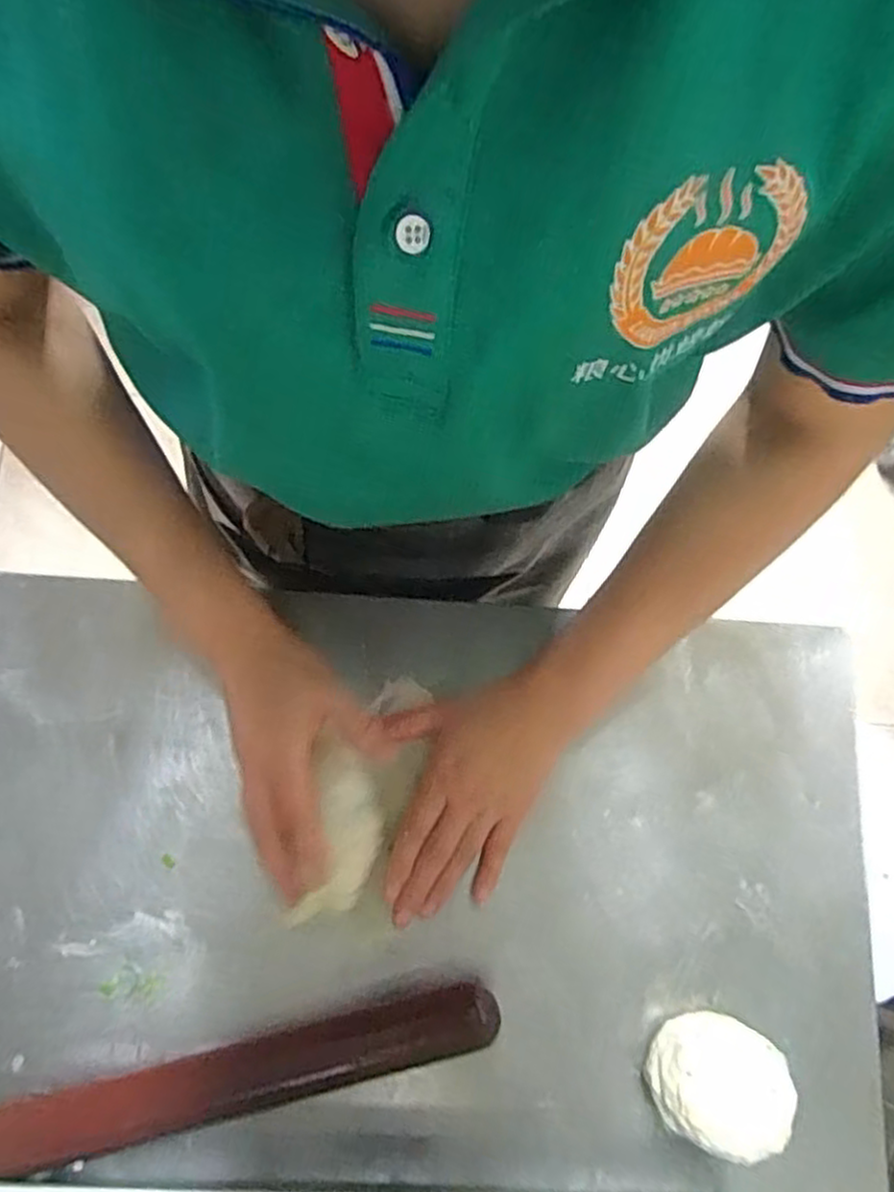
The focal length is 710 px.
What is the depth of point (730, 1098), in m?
0.404
